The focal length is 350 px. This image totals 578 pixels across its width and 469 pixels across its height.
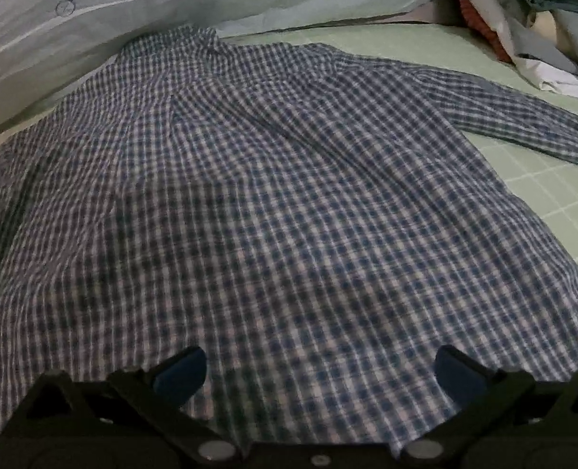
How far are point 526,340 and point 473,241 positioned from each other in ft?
0.236

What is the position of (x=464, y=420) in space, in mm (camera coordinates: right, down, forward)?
(35, 38, 58)

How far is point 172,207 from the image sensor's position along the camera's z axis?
24.6 cm

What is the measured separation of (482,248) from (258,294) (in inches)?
5.56

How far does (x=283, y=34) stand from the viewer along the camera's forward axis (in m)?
0.497

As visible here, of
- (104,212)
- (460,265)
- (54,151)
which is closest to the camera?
(460,265)

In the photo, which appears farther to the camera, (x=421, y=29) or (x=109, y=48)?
(x=421, y=29)

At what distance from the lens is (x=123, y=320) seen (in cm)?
19.4

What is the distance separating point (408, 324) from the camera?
17.8cm

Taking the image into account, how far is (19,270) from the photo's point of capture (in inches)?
8.98

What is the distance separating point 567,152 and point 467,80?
143mm

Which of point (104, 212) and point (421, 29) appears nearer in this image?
point (104, 212)

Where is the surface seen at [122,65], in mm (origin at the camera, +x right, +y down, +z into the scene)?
(-243, -244, 428)

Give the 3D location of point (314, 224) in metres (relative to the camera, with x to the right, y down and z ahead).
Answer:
(0.016, -0.006, 0.227)

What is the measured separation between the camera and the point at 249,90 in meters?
0.351

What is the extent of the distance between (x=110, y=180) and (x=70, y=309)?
130mm

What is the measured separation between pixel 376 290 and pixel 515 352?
0.293ft

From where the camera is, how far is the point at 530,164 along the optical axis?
0.884ft

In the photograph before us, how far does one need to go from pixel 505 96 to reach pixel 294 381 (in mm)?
375

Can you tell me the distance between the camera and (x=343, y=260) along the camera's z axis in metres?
0.208

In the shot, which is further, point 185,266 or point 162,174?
point 162,174

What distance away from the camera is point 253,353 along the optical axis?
0.575 feet

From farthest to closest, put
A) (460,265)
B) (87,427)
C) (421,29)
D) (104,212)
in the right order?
(421,29), (104,212), (460,265), (87,427)
